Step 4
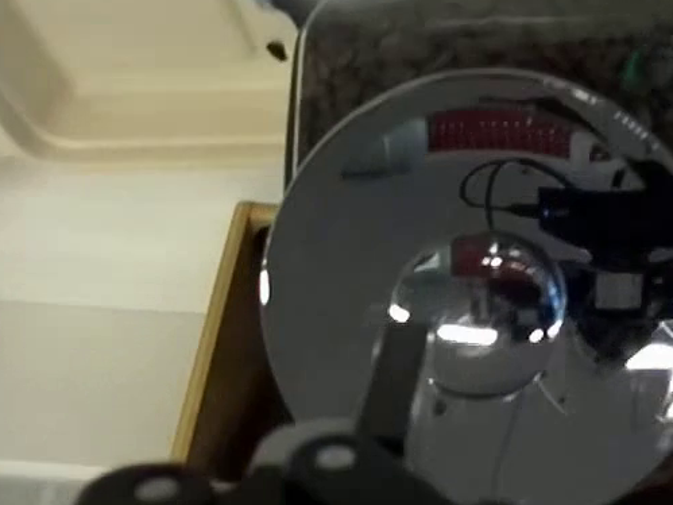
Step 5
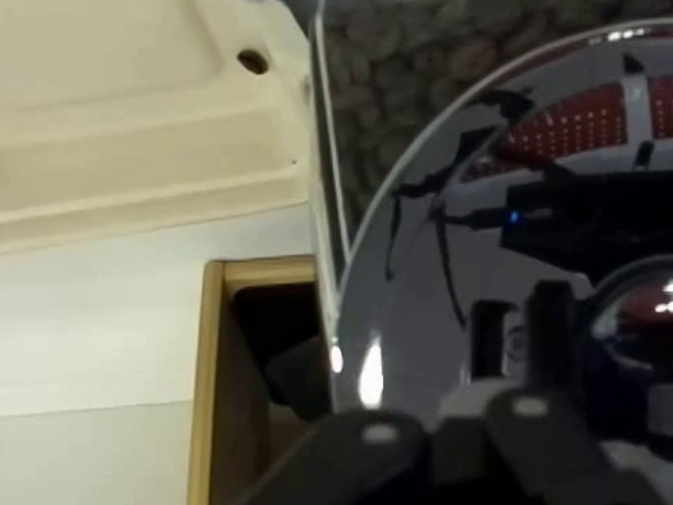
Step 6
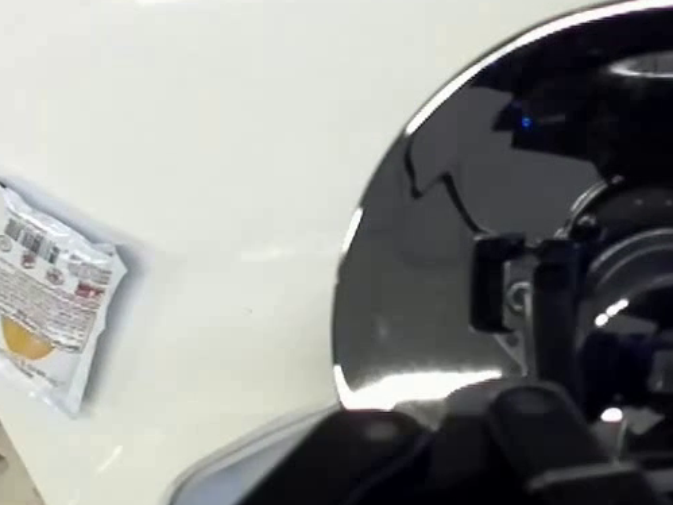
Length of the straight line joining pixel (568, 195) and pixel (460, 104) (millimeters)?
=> 27 millimetres
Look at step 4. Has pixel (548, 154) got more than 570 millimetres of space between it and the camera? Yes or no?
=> no
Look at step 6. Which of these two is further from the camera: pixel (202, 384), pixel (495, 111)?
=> pixel (202, 384)
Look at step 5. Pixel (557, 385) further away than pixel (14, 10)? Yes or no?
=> no
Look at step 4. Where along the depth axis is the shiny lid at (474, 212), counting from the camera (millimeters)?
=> 266 millimetres
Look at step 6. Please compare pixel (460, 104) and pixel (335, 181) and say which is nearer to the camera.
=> pixel (460, 104)
